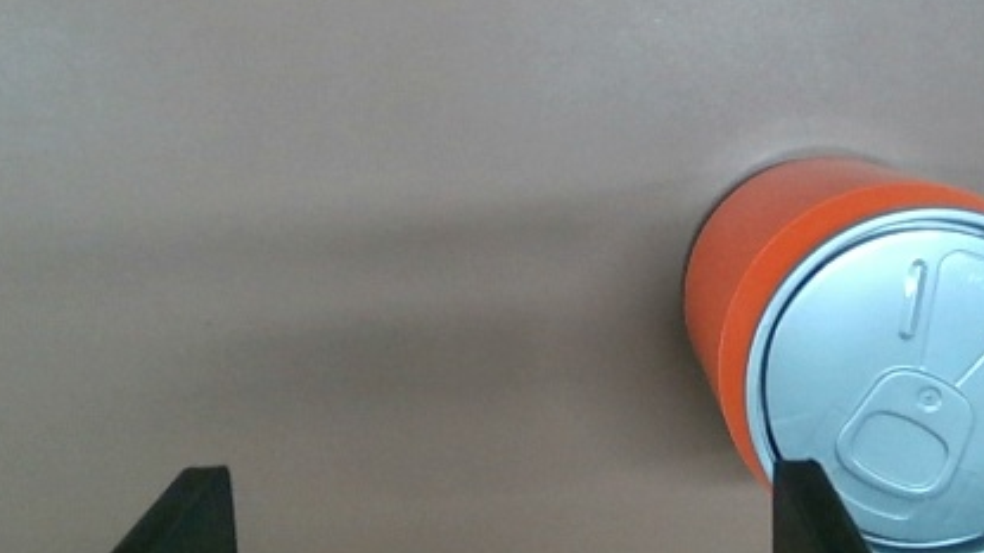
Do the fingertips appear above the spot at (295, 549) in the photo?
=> yes
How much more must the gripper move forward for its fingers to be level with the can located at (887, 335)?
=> 0.239 m
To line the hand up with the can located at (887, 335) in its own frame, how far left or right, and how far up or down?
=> right by 0.157 m, down by 0.054 m
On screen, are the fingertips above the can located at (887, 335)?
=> no
